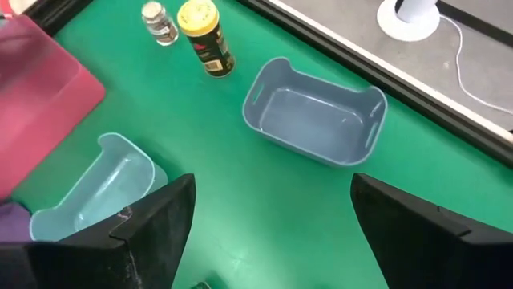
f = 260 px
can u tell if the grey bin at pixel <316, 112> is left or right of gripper Right
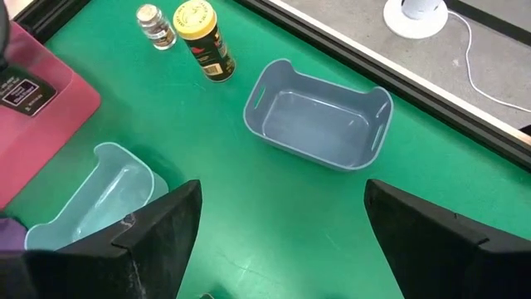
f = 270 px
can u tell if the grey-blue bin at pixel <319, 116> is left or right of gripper Right
